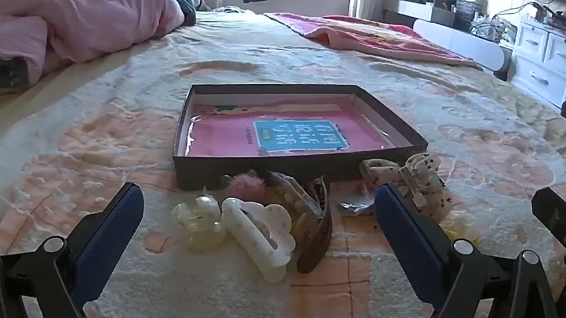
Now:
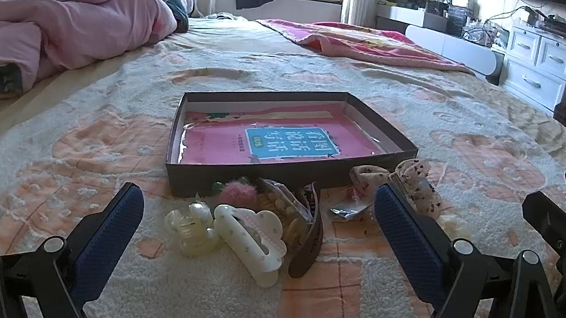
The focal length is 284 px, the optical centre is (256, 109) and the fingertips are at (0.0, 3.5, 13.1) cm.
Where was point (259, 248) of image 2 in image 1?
[267, 242]
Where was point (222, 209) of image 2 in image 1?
[229, 203]
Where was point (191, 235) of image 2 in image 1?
[198, 229]
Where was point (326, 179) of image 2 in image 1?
[335, 172]
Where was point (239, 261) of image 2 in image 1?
[247, 256]
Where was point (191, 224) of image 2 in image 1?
[199, 218]
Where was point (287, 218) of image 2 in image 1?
[296, 212]
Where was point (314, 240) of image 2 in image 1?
[323, 235]
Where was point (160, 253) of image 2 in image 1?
[166, 248]
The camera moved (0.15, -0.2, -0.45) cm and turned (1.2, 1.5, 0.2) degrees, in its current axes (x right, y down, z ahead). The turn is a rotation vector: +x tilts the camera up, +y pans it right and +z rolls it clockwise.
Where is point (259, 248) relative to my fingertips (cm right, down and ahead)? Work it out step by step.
In image 1: (267, 242)
Lens distortion: too large to triangulate
Depth by eye ≈ 19.2 cm
Right of the camera ≈ 0.2 cm
Down from the camera ≈ 10.2 cm
From the fingertips = (right, down, depth) - fingertips = (0.2, 10.2, 19.2) - (0.0, 3.5, 13.1) = (0.2, 6.7, 6.1) cm
Between the fingers? no
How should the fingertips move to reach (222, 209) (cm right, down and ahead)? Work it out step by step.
In image 1: (229, 203)
Lens distortion: small
With the camera's turn undone = (229, 203) rotated by (-1.2, -1.5, -0.2) degrees = (222, 210)
Parallax in y = 210 - 209 = 1 px, too small to triangulate
Depth by eye ≈ 22.2 cm
Right of the camera ≈ -2.8 cm
Down from the camera ≈ 8.2 cm
From the fingertips = (right, down, depth) - fingertips = (-2.8, 8.2, 22.2) - (0.0, 3.5, 13.1) = (-2.8, 4.7, 9.1) cm
Between the fingers? no
